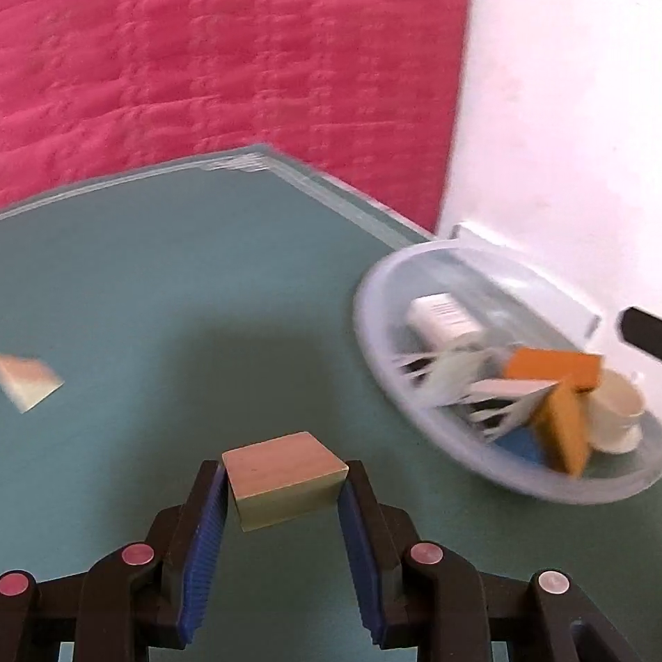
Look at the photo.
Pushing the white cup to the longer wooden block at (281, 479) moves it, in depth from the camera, closer
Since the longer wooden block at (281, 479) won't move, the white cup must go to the left in the image to meet it.
